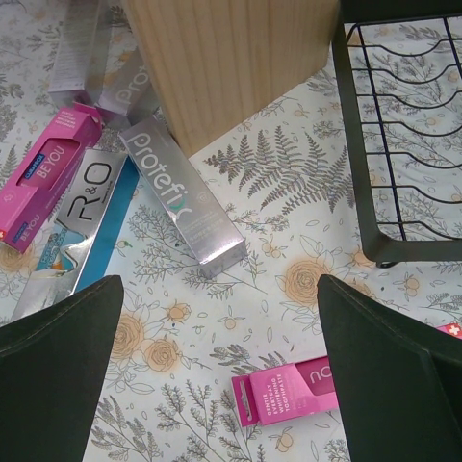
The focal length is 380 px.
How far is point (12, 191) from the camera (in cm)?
37.0
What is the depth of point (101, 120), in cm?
42.1
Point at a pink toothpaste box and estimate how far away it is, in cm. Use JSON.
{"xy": [30, 196], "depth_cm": 36.6}
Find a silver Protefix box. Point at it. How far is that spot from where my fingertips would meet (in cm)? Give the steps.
Where the fingertips would meet: pixel (218, 284), depth ≈ 14.9 cm
Silver Protefix box: pixel (79, 69), depth ≈ 42.0 cm
Ahead = object depth - fingertip depth = 42.0 - 14.9 = 27.1 cm
Right of the fingertips ≈ -15.8 cm
Down from the fingertips ≈ -20.4 cm
Distance = √(ahead² + right² + down²) = √(27.1² + (-15.8)² + (-20.4)²) = 37.4 cm
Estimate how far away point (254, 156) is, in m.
0.392
